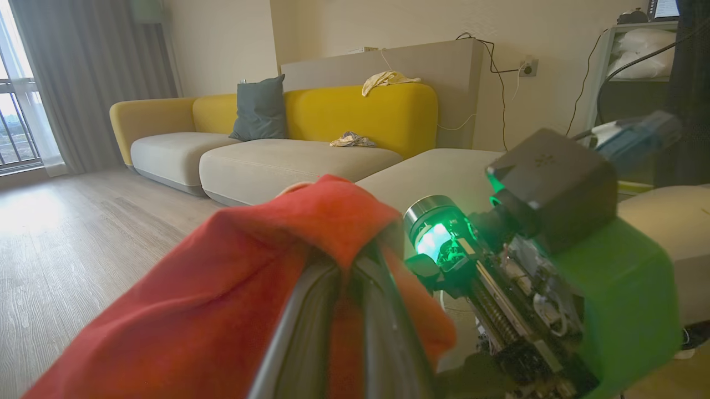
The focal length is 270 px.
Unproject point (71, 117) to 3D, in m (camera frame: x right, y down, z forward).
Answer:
(-2.703, -0.721, 2.487)

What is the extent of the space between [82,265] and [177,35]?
282.0 cm

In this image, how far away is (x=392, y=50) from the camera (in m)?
1.575

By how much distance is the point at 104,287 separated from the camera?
97.8 cm

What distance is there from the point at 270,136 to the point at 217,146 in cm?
35.4

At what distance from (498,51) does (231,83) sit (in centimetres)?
231.6

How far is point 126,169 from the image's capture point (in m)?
2.671

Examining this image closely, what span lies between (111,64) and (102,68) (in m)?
0.099

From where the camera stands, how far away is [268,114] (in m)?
1.798

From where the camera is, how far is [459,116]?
1.471 metres

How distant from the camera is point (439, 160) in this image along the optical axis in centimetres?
106.3

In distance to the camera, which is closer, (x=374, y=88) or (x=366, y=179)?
(x=366, y=179)

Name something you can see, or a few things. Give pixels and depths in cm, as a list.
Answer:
- grey pillow (260, 108): 180.6 cm
- yellow sofa (360, 111): 149.7 cm

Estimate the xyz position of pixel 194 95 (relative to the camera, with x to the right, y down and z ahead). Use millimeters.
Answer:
(-1807, -1113, 3079)

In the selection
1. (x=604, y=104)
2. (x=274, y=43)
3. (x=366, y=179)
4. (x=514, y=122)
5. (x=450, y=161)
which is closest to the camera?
(x=366, y=179)

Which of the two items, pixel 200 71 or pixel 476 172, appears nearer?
pixel 476 172

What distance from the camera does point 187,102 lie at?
2.511 metres

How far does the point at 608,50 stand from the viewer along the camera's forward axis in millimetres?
1188
